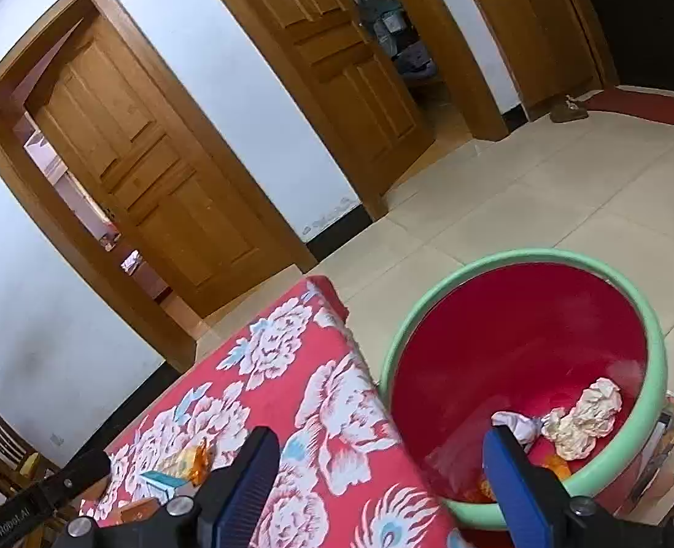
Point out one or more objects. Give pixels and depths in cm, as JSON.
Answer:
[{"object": "red green-rimmed plastic basin", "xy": [524, 324], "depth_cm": 35.7}]

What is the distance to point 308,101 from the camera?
1645 mm

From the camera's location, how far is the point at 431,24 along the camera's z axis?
1.680m

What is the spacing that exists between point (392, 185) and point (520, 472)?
7.342 ft

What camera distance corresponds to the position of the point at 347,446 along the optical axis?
0.252m

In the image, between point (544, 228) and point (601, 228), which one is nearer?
point (601, 228)

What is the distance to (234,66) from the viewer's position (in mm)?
1496

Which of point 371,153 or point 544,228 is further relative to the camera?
point 371,153

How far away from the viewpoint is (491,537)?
201mm

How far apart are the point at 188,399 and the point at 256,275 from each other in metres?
1.739

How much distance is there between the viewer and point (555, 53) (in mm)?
1760

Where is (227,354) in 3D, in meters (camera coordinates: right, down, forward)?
(-0.148, 0.104, 0.483)

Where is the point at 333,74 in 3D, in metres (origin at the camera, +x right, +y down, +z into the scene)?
(-0.051, -1.141, 1.939)

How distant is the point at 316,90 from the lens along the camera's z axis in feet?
5.863

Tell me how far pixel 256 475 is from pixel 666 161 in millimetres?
1699

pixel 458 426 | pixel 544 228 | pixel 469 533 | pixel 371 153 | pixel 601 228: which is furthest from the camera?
pixel 371 153

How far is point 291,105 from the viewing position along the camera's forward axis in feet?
5.358

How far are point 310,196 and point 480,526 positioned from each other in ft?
5.707
